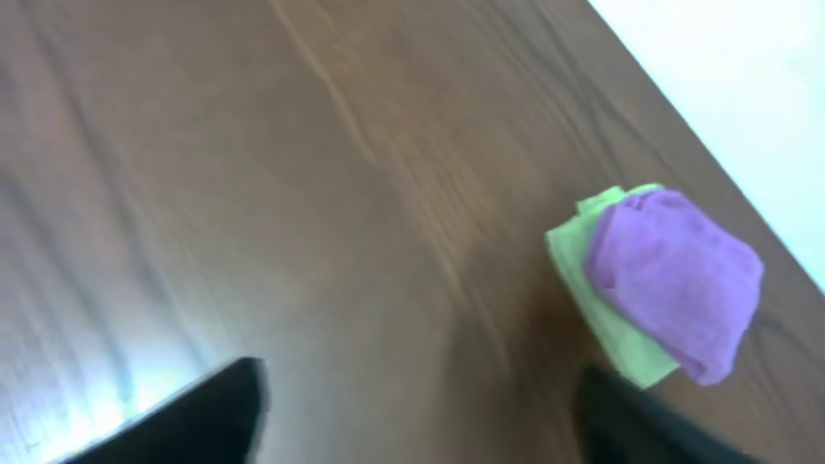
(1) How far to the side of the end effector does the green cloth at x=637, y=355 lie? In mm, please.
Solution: For the green cloth at x=637, y=355: 185 mm right.
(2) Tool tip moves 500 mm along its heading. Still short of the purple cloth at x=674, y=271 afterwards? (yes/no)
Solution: No.
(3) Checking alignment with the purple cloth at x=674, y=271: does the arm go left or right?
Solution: Right for the purple cloth at x=674, y=271.
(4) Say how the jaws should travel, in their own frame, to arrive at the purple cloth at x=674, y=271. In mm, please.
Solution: It's 200 mm right, 96 mm down and 205 mm forward in the gripper's frame.
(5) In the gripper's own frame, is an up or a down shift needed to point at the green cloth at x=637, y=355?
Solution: In gripper coordinates, the vertical direction toward the green cloth at x=637, y=355 is down.
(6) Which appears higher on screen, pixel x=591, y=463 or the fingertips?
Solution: The fingertips are higher in the shot.
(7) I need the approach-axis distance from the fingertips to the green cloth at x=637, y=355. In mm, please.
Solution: About 196 mm, forward only.
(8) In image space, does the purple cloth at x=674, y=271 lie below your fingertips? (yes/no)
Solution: No.
